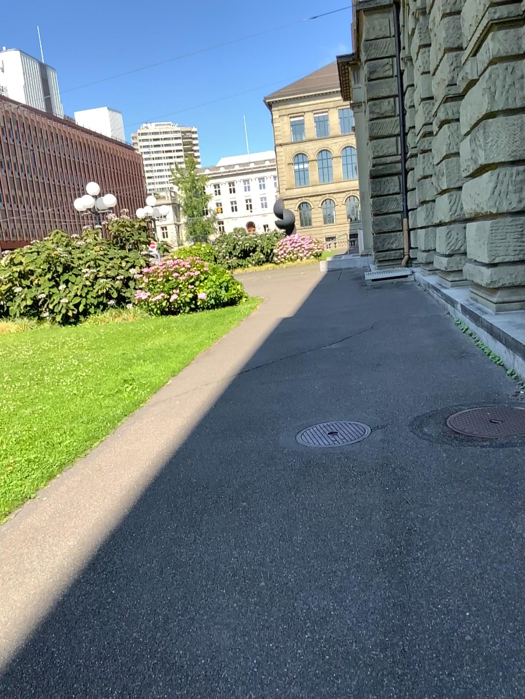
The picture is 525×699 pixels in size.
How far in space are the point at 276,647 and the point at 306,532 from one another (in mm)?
849

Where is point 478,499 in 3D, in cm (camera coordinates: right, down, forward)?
(115, 84, 308)

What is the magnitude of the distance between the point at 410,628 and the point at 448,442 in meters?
1.94

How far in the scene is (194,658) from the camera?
217 centimetres

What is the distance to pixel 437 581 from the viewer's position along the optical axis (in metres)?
2.41

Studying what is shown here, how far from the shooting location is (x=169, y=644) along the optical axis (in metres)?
2.26

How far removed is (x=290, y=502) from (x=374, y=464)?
0.71 metres

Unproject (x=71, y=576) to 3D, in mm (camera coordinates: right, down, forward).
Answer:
(-923, 1138, 2822)

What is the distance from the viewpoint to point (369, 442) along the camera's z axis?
13.6ft

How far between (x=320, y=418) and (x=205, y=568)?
2.26 meters

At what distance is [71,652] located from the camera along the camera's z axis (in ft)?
7.49

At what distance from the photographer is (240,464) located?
13.2ft

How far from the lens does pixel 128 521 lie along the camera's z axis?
331 centimetres

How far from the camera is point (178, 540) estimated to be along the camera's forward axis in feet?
9.96

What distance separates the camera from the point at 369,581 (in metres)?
2.48

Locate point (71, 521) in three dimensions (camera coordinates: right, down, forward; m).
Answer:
(-1.11, 1.05, 3.41)
